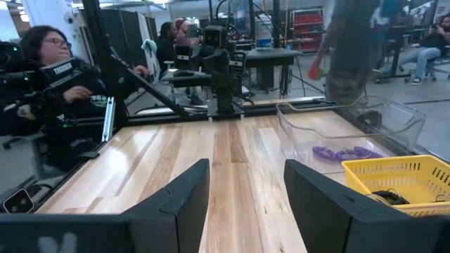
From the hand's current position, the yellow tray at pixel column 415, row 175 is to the right.
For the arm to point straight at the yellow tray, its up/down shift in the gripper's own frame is 15 cm down.
